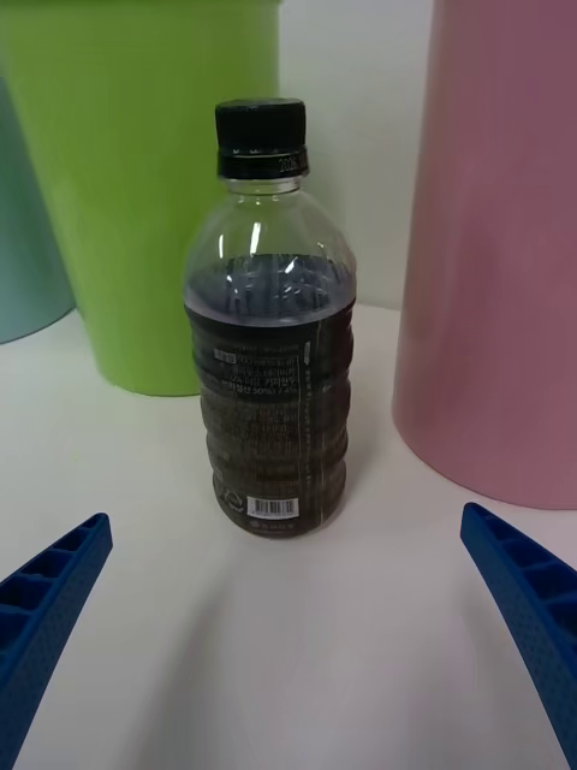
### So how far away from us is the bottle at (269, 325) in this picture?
16.0 centimetres.

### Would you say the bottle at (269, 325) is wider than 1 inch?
Yes.

